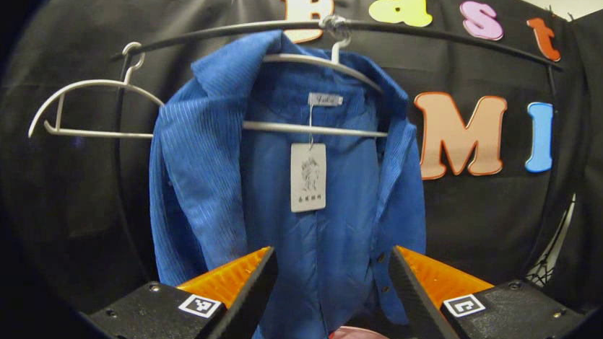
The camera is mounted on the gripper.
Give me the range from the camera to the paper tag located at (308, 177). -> approximately 10.6 inches
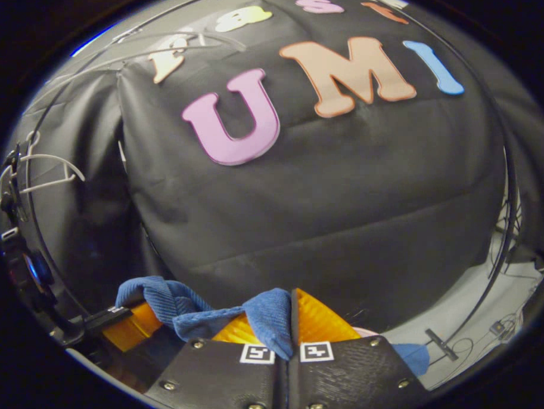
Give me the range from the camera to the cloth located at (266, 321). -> approximately 3.4 inches
